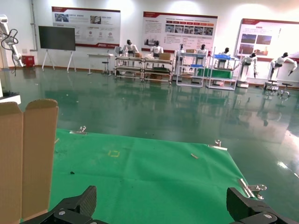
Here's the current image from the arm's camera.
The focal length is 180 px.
Operator: What's the distance from my viewpoint to the spot at pixel (82,43)?
Robot: approximately 5.88 m
Operator: What is the distance between the camera and the spot at pixel (118,182)?
Robot: approximately 0.51 m
Operator: how far away is the spot at pixel (224,47) from the camera in this shot
Robot: approximately 5.46 m
Operator: I need to know: is the spot at pixel (93,41) over 10 m from the camera?
Robot: no
